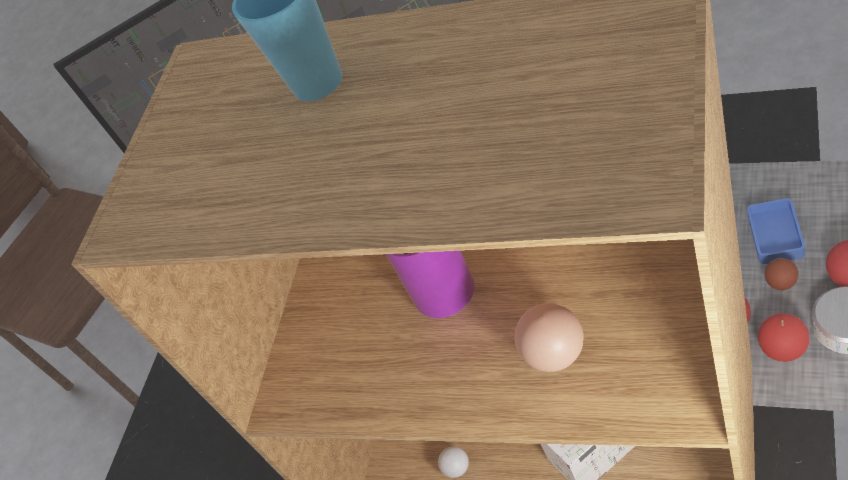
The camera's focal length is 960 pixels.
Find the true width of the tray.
~0.06 m

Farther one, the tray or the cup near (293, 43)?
the tray

